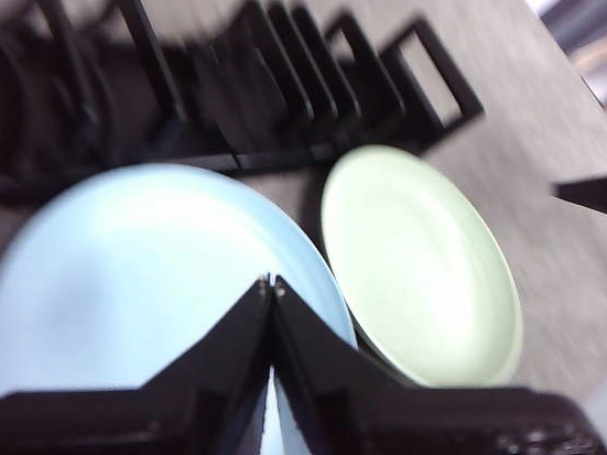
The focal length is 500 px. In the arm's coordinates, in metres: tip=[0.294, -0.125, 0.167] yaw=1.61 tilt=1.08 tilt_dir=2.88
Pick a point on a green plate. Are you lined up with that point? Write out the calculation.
Green plate: at (420, 267)
Going straight down, the gripper lands at: (111, 421)
Offset right in the image ~ 0.229 m
Offset up in the image ~ 0.140 m
Image right, in the arm's axes = (cos(yaw), sin(yaw)) = (cos(1.61), sin(1.61)) = (-0.039, 0.999)
Image up, in the arm's axes = (-sin(yaw), cos(yaw)) = (-0.999, -0.039)
Move = offset right * image right + offset up * image up = 0.229 * (-0.039, 0.999) + 0.140 * (-0.999, -0.039) = (-0.149, 0.223) m
Target = tip + move = (0.294, -0.125) + (-0.149, 0.223) = (0.145, 0.098) m
Distance to move = sqrt((-0.149)**2 + 0.223**2) = 0.268 m
Lined up (within 0.02 m)? 0.268 >= 0.02, so no
